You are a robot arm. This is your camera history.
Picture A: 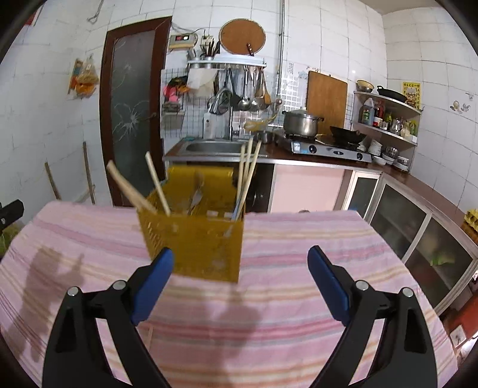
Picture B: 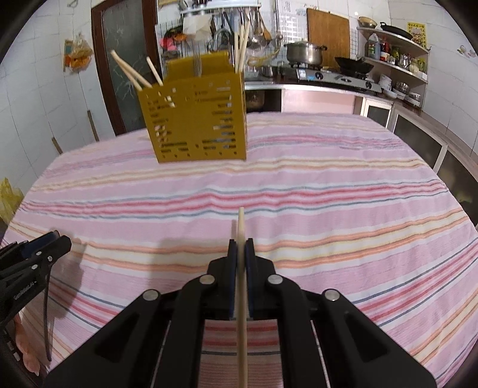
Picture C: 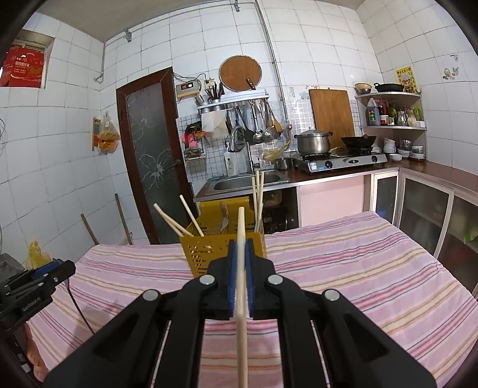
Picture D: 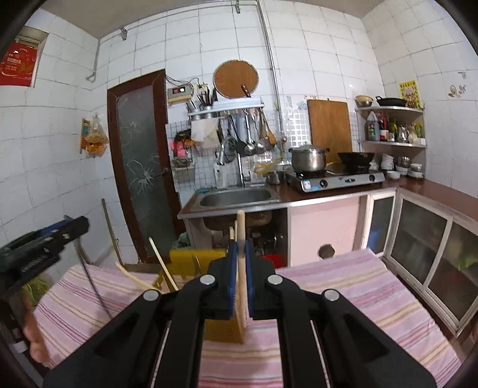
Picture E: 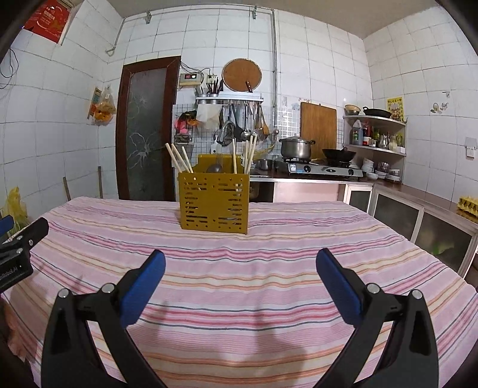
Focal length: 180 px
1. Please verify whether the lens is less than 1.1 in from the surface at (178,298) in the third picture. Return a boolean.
false
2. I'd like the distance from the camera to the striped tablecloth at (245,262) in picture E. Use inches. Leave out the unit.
11.0
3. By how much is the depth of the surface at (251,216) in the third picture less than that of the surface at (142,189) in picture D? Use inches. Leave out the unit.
46.3
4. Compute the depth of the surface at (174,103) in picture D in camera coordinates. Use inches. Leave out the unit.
52.3
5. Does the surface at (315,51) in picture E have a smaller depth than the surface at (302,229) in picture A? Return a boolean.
false
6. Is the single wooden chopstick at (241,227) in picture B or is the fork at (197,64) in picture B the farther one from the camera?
fork
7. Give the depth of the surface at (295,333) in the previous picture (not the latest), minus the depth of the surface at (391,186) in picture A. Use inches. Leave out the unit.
-37.9
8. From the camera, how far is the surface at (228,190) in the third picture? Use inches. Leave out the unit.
42.2
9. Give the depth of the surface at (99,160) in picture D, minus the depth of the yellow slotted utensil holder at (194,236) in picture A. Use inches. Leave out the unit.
46.5
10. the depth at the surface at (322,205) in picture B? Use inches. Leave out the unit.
7.3
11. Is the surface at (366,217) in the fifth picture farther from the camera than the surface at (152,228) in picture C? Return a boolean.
false
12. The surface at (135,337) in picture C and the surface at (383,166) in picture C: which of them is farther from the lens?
surface at (383,166) in picture C
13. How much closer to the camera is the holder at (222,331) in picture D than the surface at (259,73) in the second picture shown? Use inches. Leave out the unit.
36.8
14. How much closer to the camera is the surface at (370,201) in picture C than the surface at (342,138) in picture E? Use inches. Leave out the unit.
24.6
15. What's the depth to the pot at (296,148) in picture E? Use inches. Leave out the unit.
50.7
